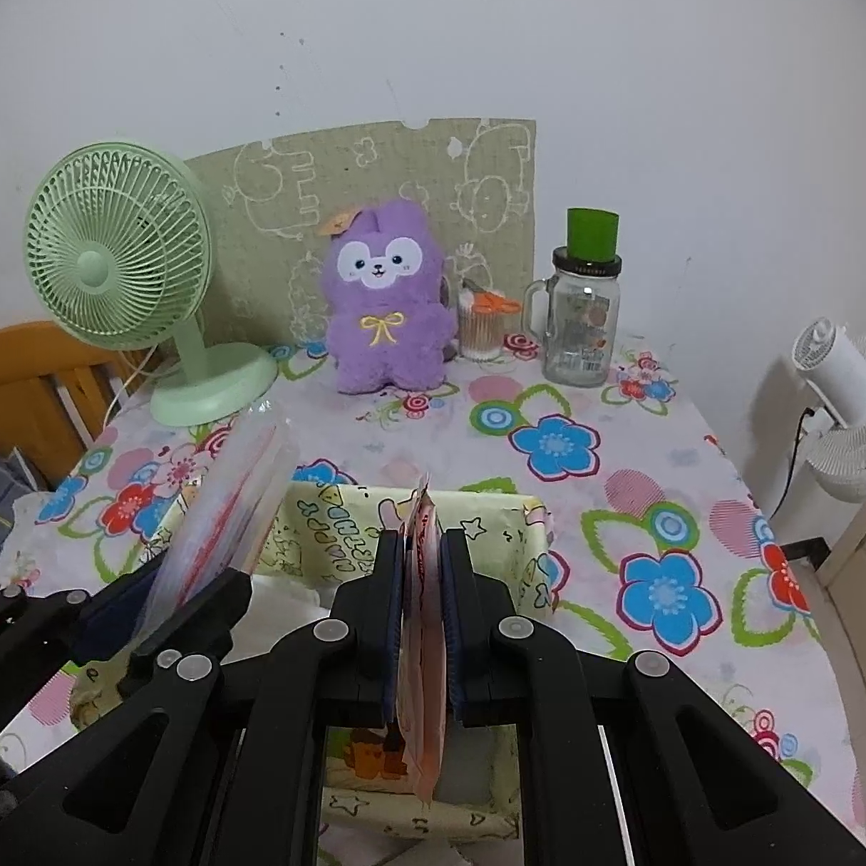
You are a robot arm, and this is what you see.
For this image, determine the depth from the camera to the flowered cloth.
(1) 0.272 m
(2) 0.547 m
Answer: 1
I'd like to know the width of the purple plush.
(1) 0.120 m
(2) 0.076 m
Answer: 1
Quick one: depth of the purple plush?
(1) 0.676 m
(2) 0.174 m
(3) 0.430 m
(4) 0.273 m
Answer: 3
